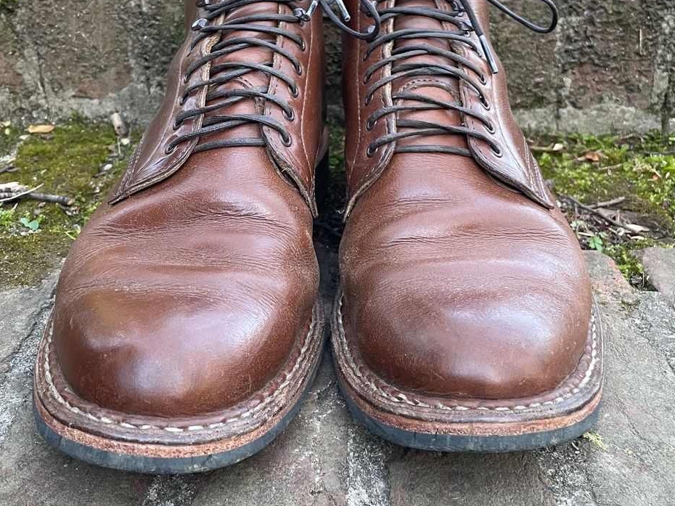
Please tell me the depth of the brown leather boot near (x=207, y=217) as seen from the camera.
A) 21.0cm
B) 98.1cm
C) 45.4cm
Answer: C
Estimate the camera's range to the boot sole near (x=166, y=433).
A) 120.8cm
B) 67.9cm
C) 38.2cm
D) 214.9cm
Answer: C
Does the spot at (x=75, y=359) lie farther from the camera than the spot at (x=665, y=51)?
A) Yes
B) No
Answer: B
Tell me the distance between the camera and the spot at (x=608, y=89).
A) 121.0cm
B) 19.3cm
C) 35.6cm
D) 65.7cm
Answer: D
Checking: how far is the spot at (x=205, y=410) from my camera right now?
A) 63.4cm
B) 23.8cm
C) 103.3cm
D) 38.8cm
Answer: D
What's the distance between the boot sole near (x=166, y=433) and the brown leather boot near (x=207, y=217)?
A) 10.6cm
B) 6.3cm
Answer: A
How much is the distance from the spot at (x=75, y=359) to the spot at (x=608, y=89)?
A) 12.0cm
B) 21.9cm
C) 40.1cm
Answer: C
